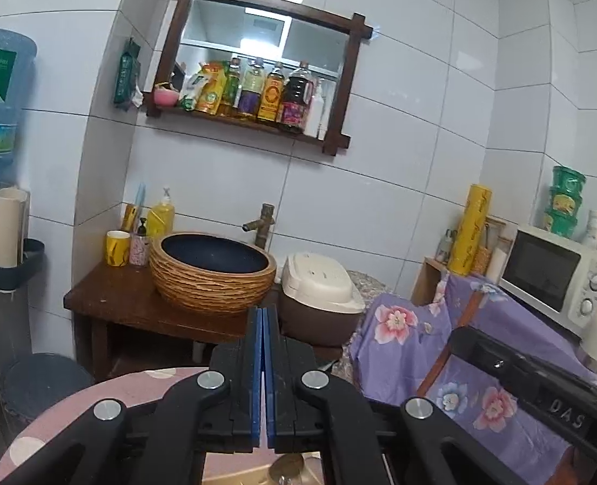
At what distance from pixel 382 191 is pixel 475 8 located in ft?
3.540

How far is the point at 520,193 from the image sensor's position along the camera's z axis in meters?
1.106

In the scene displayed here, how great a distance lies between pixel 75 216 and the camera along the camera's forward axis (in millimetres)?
736

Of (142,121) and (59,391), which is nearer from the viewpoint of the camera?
(59,391)

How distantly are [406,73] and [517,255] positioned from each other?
821 mm

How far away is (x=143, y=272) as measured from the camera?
1.012 meters

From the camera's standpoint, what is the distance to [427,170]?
1.307 m

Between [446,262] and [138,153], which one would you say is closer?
[138,153]

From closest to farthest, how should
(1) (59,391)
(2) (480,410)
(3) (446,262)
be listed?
1. (1) (59,391)
2. (2) (480,410)
3. (3) (446,262)

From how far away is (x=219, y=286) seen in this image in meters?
0.820

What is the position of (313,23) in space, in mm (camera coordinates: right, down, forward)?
(79, -825, 1059)

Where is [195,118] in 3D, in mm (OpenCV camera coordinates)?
(-362, -447, 1089)

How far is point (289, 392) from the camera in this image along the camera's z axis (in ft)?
0.260

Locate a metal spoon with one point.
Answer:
(281, 484)

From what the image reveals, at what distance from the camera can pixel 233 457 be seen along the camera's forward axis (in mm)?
446

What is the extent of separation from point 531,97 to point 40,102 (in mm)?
1738

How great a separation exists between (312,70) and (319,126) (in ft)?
0.759

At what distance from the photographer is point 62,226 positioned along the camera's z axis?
0.728 m
